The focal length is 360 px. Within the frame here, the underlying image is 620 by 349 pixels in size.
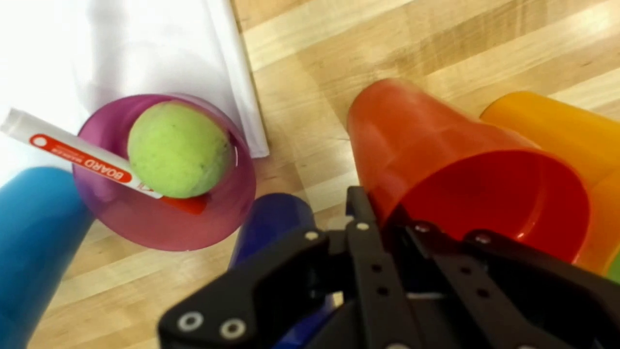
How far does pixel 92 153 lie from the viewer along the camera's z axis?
0.215 metres

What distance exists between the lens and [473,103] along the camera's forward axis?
0.888 ft

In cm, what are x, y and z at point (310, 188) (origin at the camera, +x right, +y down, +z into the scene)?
(0.0, 1.2, 29.8)

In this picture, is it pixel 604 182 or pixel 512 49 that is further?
pixel 512 49

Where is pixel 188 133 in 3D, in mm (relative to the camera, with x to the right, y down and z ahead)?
(-72, -24, 208)

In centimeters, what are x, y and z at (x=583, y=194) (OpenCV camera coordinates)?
(11.1, 0.8, 14.5)

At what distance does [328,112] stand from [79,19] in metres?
0.177

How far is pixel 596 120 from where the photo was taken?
7.83 inches

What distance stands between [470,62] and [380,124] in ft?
0.376

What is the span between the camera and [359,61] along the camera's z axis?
25.3cm

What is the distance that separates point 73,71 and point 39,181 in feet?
0.282

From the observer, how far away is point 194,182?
21.6 cm

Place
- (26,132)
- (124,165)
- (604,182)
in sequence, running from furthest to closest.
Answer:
(124,165) → (26,132) → (604,182)

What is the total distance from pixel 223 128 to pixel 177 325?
16.2 cm

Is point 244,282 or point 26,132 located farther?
point 26,132

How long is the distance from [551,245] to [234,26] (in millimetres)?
221

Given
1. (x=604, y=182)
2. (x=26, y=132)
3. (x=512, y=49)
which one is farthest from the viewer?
(x=512, y=49)

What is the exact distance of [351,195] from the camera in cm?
15.9

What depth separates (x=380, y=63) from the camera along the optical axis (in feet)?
0.834

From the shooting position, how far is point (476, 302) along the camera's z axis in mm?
86

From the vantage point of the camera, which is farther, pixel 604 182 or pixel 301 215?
pixel 301 215

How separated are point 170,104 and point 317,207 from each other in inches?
5.79

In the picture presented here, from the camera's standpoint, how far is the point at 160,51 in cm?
24.4
